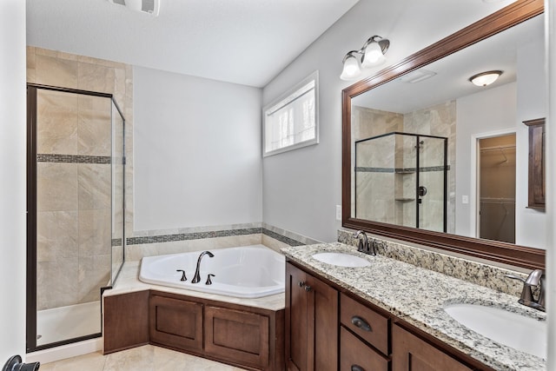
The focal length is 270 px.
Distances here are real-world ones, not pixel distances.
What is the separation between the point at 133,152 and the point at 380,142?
248 centimetres

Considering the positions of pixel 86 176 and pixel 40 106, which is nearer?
pixel 40 106

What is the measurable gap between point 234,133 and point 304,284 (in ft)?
7.52

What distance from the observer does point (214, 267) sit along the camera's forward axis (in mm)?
3010

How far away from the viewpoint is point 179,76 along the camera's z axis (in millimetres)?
3090

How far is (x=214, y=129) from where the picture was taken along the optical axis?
10.8 ft

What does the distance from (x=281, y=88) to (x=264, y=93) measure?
51cm

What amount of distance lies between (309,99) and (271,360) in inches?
84.9

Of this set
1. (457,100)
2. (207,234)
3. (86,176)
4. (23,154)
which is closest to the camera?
(23,154)

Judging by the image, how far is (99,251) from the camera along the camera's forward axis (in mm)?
2748

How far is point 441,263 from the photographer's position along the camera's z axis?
133 centimetres

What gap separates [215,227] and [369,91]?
90.3 inches

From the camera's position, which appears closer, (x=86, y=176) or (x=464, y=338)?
(x=464, y=338)

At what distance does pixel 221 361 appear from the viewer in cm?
203

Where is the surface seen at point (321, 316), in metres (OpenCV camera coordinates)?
(0.23, 0.69, 1.43)

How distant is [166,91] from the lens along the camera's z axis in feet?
9.96

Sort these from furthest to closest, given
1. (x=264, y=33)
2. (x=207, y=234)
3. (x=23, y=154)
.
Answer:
(x=207, y=234) > (x=264, y=33) > (x=23, y=154)

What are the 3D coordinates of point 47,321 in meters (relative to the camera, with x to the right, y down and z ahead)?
(-2.05, 1.20, 2.43)

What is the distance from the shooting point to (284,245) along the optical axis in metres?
2.95

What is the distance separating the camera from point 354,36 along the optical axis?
194cm

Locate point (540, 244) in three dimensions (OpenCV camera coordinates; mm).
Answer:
(965, 217, 1002)

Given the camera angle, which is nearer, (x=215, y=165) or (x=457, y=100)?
(x=457, y=100)

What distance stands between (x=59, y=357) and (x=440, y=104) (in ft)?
10.3
